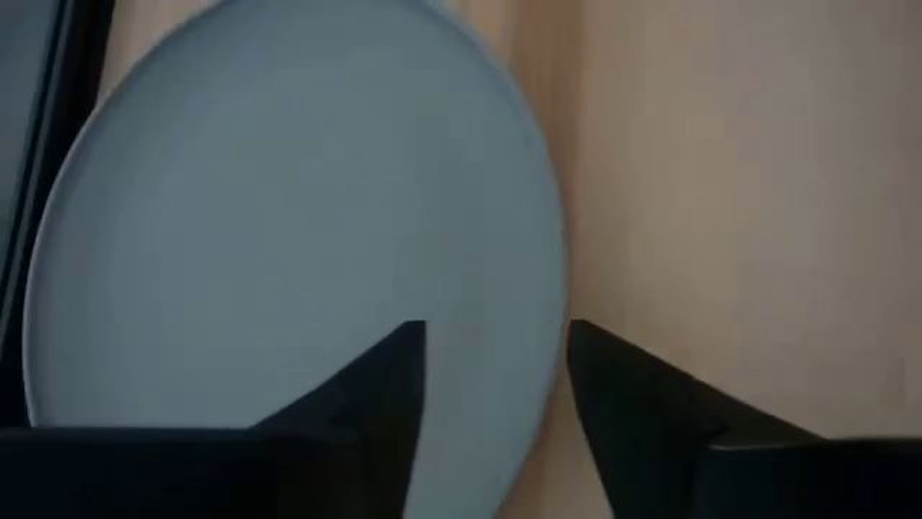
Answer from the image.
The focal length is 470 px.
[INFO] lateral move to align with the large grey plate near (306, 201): left by 7.6 cm
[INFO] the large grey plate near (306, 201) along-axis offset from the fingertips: 9.3 cm
